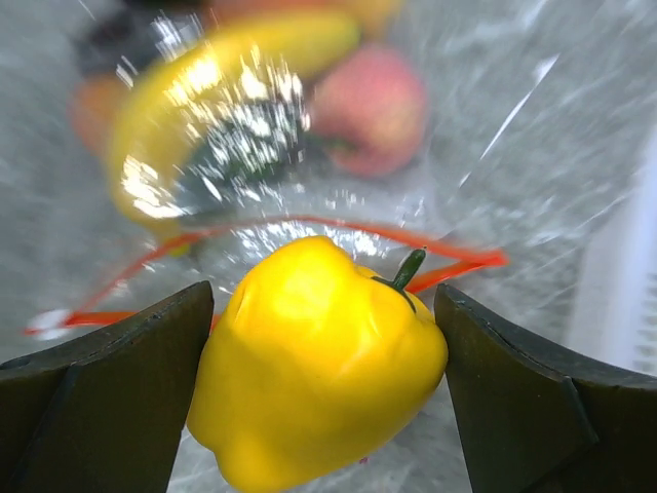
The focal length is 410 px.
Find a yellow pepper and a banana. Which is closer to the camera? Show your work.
Yellow pepper: pixel (322, 358), depth ≈ 10.4 cm
Banana: pixel (195, 84), depth ≈ 21.2 cm
Depths: 10.4 < 21.2
Answer: yellow pepper
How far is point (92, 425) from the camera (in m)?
0.08
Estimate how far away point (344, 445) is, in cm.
11.1
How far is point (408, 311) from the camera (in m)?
0.12
